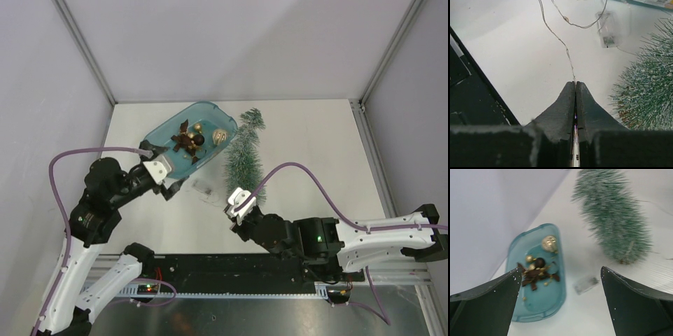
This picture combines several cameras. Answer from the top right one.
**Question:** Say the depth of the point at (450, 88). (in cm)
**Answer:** Around 41.8 cm

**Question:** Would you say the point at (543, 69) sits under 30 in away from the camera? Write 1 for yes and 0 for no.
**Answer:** 1

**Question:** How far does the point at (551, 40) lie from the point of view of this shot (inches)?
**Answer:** Around 18.2 in

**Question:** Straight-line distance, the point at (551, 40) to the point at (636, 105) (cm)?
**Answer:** Around 21.5 cm

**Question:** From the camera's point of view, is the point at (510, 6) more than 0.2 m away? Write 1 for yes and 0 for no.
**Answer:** 1

